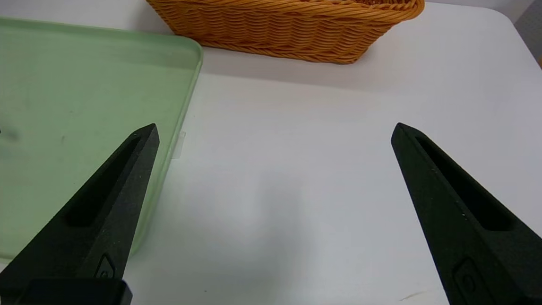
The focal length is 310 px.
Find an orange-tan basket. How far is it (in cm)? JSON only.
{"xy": [281, 24], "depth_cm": 31.5}
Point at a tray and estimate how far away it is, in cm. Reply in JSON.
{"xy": [82, 82], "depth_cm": 33.2}
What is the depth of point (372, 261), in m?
0.23
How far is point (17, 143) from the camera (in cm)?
28.0
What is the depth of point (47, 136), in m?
0.29
